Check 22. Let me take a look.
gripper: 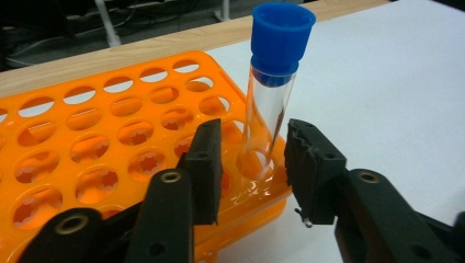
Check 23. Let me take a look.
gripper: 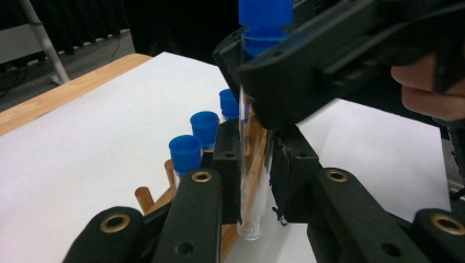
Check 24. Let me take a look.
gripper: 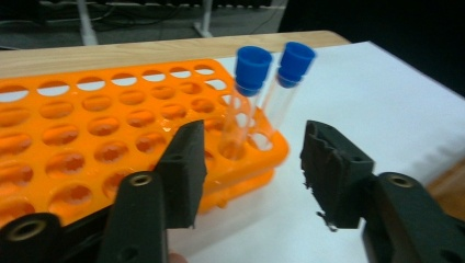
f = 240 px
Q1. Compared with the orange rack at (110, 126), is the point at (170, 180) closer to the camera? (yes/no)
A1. yes

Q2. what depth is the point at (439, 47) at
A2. 75.7 centimetres

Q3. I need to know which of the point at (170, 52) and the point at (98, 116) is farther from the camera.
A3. the point at (170, 52)

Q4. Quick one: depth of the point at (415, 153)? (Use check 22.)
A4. 17.9 centimetres

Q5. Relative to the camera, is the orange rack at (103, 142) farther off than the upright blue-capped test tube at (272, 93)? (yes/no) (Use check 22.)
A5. yes

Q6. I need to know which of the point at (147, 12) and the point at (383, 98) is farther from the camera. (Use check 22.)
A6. the point at (147, 12)

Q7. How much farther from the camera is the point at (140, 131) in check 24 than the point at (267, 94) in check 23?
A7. 8.4 centimetres

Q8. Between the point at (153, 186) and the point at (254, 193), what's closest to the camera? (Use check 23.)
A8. the point at (254, 193)

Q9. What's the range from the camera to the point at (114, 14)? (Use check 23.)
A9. 216.9 centimetres

